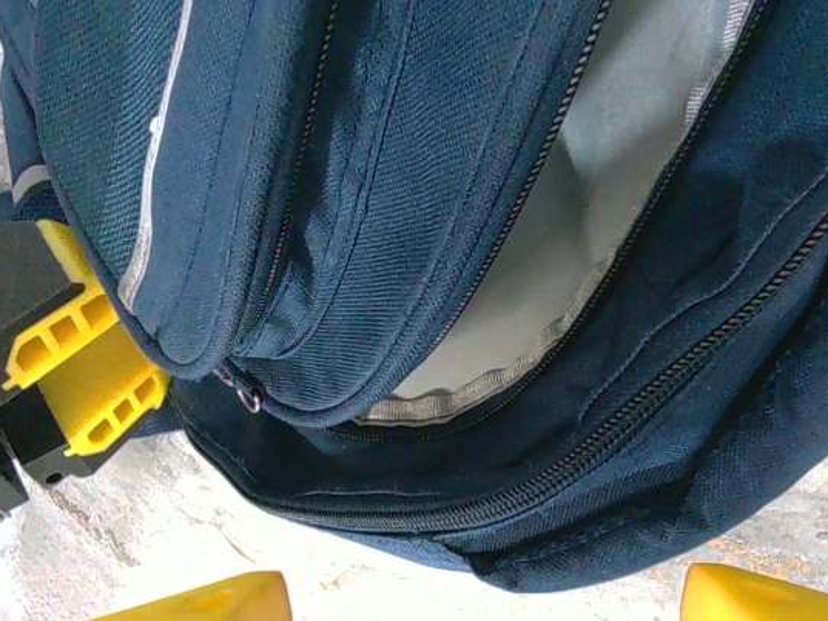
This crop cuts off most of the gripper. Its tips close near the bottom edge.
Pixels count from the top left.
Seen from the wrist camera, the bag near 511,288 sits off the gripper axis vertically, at eighteen millimetres up.
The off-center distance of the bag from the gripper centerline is eight millimetres right.
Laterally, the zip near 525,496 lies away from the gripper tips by nine millimetres right.
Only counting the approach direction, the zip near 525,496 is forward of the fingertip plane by thirty-eight millimetres.
